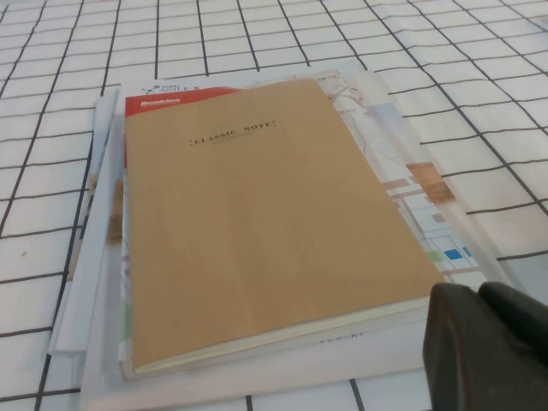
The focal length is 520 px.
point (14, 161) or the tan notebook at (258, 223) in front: tan notebook at (258, 223)
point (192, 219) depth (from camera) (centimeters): 28.0
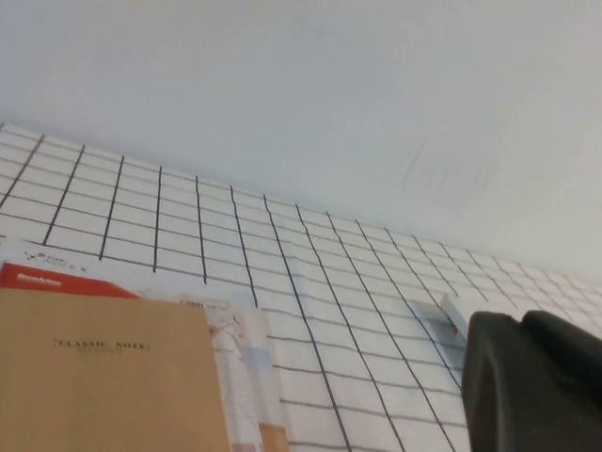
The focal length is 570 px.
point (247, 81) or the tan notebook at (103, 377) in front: tan notebook at (103, 377)
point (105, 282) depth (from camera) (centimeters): 43.3
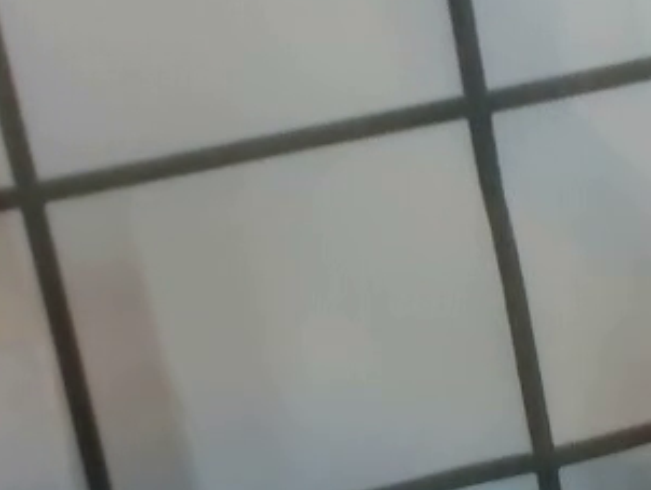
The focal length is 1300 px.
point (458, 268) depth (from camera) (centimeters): 13.9
